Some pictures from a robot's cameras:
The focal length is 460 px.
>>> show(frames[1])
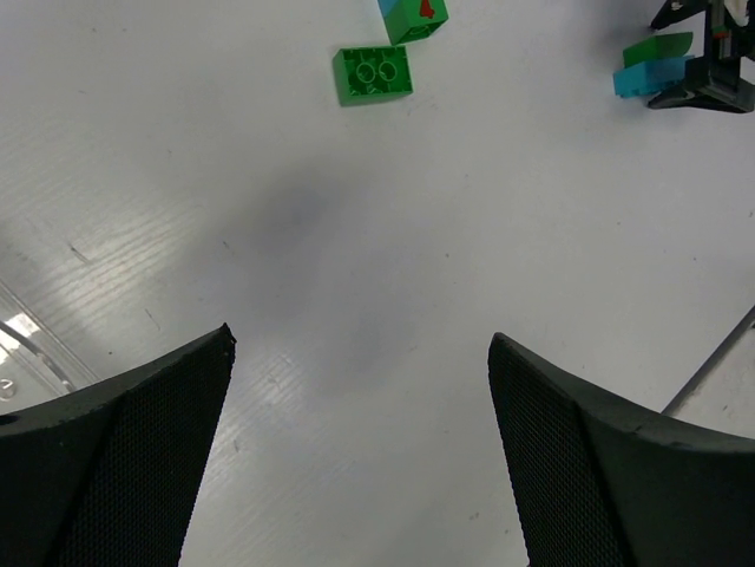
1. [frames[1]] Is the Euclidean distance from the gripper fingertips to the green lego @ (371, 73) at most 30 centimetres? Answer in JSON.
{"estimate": true}
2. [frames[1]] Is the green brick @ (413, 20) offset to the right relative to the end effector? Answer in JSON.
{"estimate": true}
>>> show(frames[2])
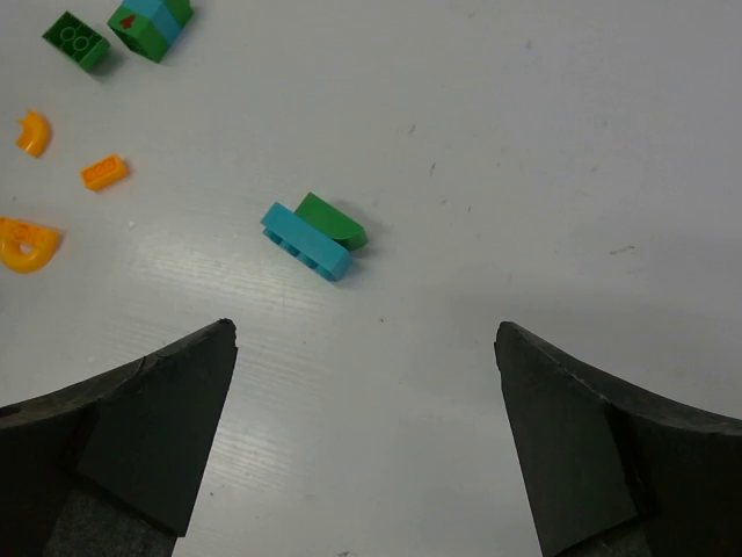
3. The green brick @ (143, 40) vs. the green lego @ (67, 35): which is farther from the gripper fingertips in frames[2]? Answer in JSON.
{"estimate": "green lego"}
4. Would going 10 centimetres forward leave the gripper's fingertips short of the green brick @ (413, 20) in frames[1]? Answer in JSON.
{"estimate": true}
